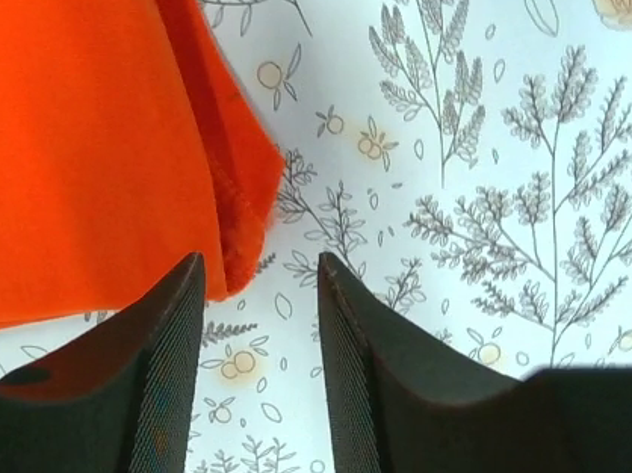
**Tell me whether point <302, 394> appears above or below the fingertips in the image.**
Below

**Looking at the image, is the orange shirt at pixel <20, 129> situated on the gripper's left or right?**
Left

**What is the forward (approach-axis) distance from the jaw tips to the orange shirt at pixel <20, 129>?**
0.053m

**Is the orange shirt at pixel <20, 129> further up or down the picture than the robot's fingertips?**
Up

